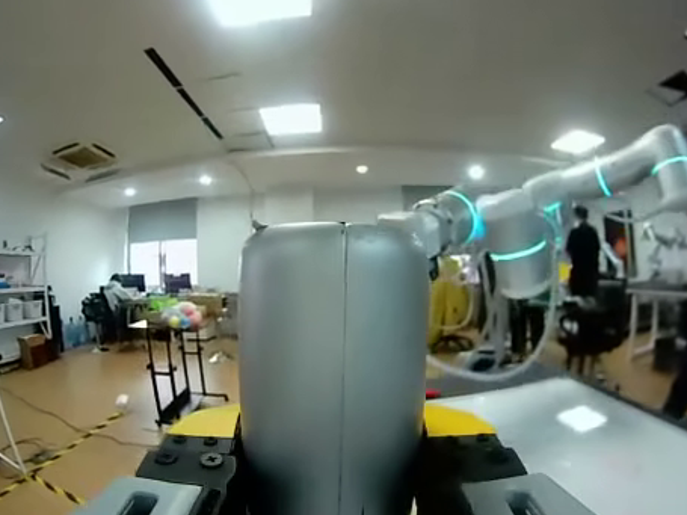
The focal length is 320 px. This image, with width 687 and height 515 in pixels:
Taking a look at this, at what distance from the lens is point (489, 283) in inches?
85.82

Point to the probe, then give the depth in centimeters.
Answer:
(332, 394), 6.7 centimeters

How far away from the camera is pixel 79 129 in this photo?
221.4cm

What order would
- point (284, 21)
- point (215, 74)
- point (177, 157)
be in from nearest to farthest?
1. point (284, 21)
2. point (215, 74)
3. point (177, 157)

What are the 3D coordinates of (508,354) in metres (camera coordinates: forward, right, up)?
(2.070, 1.224, -0.704)

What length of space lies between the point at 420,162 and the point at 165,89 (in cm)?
335.8

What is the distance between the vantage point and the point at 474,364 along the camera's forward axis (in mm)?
2144

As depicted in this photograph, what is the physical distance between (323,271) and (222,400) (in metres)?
2.75

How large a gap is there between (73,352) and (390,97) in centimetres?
509.5

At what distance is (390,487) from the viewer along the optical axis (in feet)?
0.22

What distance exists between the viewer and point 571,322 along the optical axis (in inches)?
79.12

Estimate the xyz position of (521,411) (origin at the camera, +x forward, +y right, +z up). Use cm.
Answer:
(46.1, 32.2, -27.2)

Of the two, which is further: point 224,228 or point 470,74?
point 224,228

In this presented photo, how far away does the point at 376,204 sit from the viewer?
16.198 feet

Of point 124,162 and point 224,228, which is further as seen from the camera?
point 224,228

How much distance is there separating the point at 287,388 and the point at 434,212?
46.9cm

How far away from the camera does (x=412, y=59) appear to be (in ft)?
7.02

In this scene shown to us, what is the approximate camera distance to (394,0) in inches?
58.83
